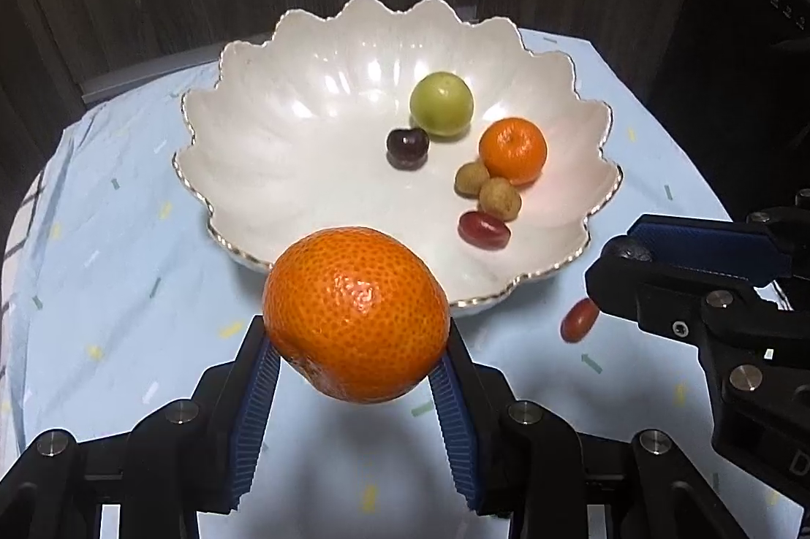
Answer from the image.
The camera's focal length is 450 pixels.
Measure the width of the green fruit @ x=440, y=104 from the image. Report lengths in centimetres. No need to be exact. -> My estimate is 5 cm.
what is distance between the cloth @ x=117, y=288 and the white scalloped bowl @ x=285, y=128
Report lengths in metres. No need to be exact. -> About 0.17 m, straight-line.
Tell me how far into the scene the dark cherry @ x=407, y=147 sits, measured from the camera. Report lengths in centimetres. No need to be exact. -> Approximately 31 cm.
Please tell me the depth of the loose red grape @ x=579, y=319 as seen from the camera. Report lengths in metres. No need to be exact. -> Around 0.23 m.
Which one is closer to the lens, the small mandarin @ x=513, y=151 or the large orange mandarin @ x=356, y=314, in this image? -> The large orange mandarin is closest.
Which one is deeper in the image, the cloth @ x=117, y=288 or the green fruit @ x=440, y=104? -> The more distant is the green fruit.
